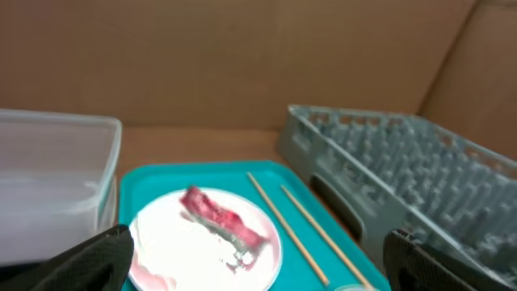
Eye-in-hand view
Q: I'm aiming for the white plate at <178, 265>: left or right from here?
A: The white plate at <178, 265>? left.
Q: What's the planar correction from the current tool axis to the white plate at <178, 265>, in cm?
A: The gripper should go 9.1 centimeters to the left and 18.0 centimeters down.
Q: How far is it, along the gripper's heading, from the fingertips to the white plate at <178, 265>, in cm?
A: 13.6 centimeters or so.
